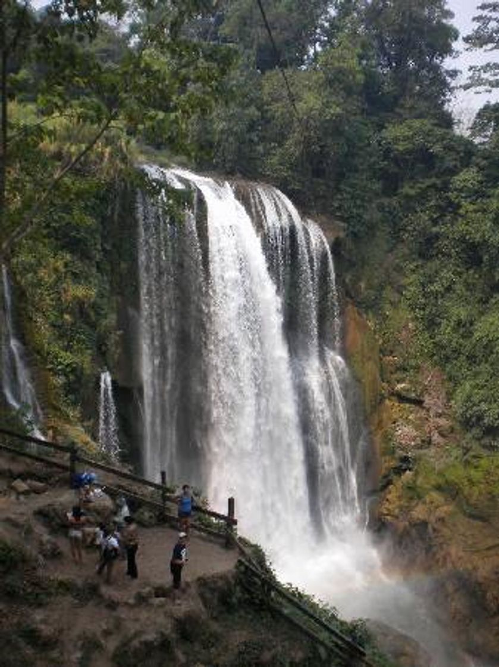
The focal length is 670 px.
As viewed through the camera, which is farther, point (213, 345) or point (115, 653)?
point (213, 345)

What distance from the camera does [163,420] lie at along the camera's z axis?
20062 millimetres

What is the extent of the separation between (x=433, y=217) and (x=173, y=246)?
15.3m

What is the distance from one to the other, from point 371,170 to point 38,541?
26433mm

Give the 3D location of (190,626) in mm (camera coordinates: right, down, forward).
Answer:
(-779, 3828, 8836)

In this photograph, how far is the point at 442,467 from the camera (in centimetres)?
2427

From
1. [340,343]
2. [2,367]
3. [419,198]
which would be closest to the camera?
[2,367]

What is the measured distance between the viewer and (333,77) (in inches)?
1190

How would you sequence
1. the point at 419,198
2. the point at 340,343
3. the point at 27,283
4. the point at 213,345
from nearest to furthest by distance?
the point at 27,283 < the point at 213,345 < the point at 340,343 < the point at 419,198

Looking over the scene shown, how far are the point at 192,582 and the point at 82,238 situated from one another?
11.8 m

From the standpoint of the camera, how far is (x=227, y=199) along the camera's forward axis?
23.0 meters

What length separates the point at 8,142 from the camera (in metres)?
9.64

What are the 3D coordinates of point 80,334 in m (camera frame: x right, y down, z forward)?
(-4.42, 0.02, 17.67)

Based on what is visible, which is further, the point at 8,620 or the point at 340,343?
the point at 340,343

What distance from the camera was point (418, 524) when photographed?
2278cm

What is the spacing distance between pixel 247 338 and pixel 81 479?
11908 millimetres

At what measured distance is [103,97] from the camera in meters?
9.67

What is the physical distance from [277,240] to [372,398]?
23.5 feet

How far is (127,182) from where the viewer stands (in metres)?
19.6

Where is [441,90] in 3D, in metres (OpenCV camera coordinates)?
(10.64, -13.50, 37.50)

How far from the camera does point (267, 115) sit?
3022cm

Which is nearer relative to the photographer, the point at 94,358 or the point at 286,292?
the point at 94,358

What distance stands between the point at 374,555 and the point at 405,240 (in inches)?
570
